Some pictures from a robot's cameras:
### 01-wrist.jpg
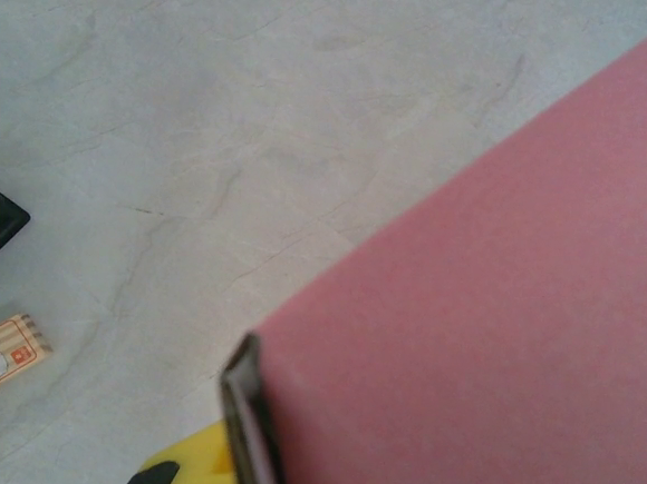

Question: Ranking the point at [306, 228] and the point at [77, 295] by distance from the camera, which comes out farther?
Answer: The point at [306, 228].

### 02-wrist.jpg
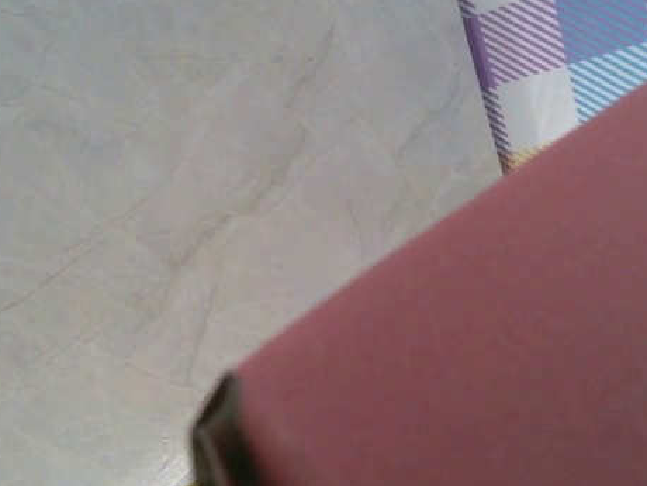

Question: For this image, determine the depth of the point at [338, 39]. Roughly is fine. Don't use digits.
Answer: Forty-five centimetres.

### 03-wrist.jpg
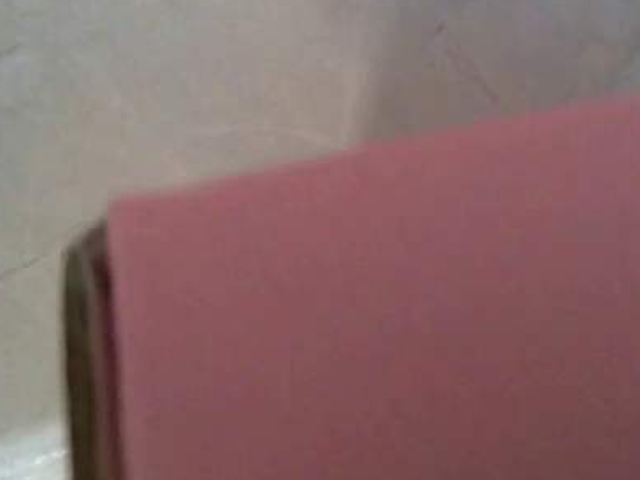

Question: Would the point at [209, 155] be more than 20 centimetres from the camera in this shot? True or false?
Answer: False.

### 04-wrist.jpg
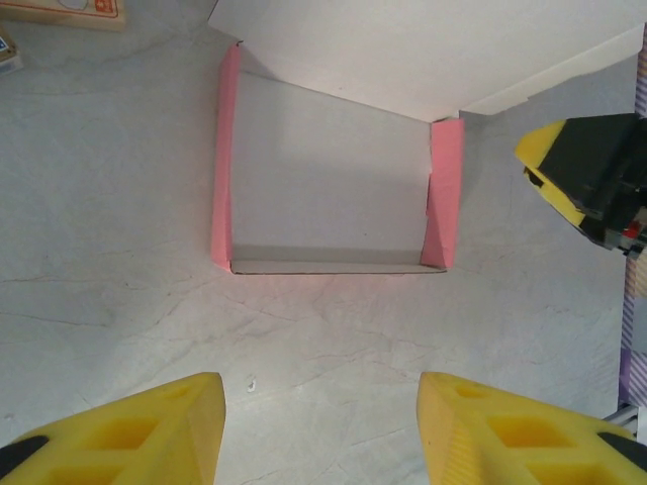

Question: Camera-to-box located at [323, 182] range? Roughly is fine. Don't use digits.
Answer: Thirty centimetres.

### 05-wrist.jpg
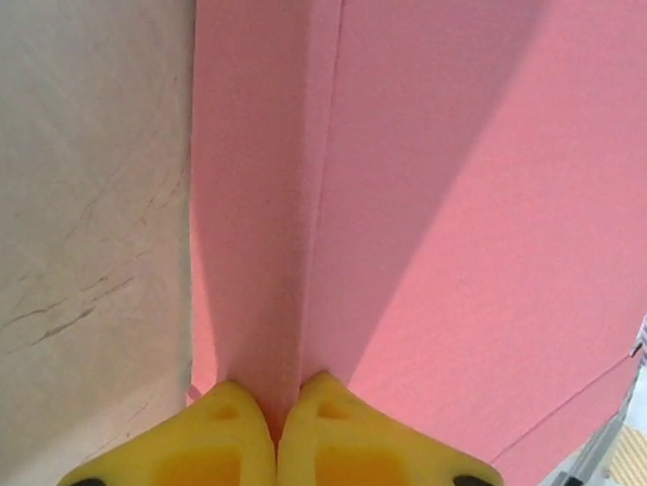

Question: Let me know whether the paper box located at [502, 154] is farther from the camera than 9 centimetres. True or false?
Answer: True.

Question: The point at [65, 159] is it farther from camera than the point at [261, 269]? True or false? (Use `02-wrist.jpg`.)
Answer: False.

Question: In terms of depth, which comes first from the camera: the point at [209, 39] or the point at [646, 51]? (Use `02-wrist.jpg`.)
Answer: The point at [209, 39].

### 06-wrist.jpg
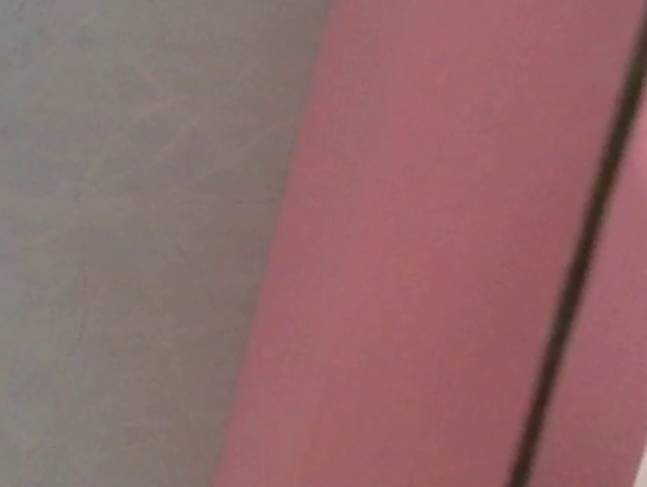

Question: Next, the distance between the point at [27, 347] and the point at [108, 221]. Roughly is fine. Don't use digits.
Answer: Four centimetres.

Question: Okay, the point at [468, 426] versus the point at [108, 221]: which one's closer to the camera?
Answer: The point at [468, 426].

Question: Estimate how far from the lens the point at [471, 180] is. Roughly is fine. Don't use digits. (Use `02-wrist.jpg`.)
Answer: Sixty-one centimetres.

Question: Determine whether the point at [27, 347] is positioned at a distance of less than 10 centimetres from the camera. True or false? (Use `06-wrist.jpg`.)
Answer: False.

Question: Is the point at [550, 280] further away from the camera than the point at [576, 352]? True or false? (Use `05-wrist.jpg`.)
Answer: False.

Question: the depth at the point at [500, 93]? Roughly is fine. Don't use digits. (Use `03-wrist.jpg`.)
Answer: Twelve centimetres.

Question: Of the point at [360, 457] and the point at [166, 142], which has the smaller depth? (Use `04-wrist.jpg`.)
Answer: The point at [166, 142].

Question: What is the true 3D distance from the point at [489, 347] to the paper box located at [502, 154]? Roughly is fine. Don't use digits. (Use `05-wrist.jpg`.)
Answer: Six centimetres.

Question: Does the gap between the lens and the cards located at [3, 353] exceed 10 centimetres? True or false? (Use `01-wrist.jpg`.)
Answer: True.

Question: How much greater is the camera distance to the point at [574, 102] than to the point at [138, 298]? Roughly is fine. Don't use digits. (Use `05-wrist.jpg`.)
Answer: Four centimetres.

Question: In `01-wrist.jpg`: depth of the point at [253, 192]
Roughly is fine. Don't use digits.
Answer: Thirty-one centimetres.

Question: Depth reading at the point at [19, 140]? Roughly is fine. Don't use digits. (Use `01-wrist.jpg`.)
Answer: Twenty-seven centimetres.

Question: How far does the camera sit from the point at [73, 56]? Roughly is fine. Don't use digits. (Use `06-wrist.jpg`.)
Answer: Eighteen centimetres.

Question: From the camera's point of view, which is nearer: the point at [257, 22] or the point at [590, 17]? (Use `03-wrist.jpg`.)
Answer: The point at [257, 22].

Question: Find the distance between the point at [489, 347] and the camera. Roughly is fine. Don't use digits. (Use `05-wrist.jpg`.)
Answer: Fifteen centimetres.

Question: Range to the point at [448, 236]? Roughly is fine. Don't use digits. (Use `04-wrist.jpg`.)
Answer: Thirty-four centimetres.

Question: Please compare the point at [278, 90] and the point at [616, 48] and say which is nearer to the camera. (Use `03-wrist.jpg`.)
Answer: The point at [278, 90].

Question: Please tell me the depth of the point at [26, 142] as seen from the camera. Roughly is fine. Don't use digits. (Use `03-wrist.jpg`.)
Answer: Nine centimetres.

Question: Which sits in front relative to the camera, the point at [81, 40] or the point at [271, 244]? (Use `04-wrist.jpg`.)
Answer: The point at [81, 40].

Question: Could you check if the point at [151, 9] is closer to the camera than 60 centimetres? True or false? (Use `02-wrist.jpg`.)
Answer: True.

